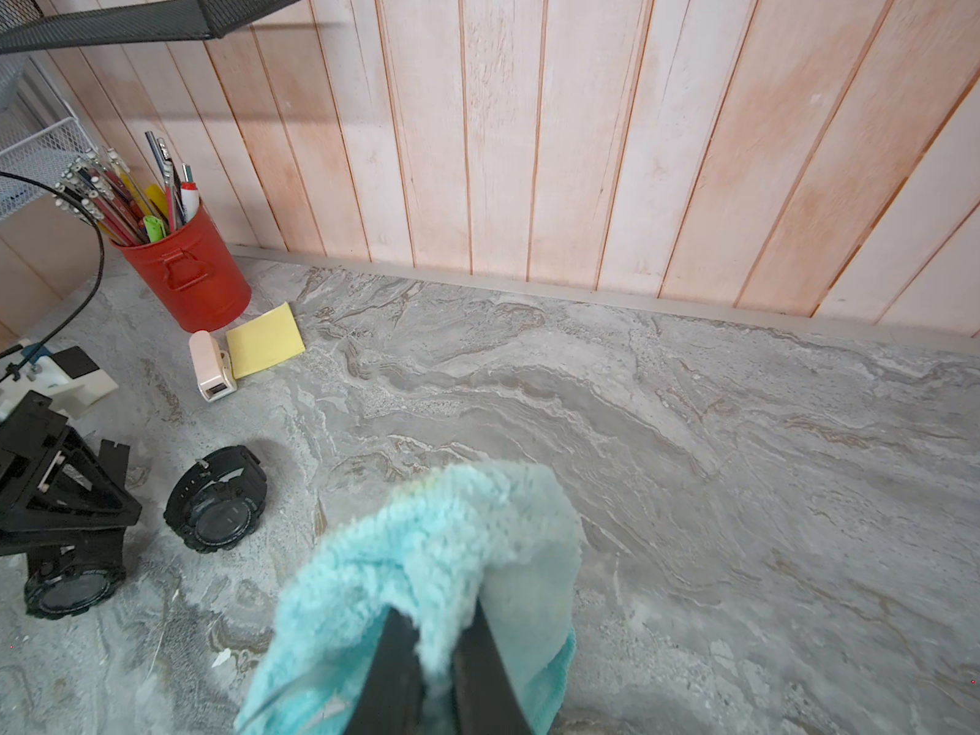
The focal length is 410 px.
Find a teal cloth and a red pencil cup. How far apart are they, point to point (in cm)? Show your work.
Teal cloth: pixel (410, 557), depth: about 7.8 cm
Red pencil cup: pixel (185, 266), depth: about 43.4 cm
Difference in the image plane: about 29.0 cm
Depth difference = 43.4 - 7.8 = 35.6 cm
Straight-line distance = sqrt(difference in the image plane^2 + depth difference^2) = sqrt(29.0^2 + 35.6^2) = 45.9 cm
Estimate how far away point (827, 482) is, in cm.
29.1
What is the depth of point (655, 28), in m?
0.305
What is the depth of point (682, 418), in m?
0.336
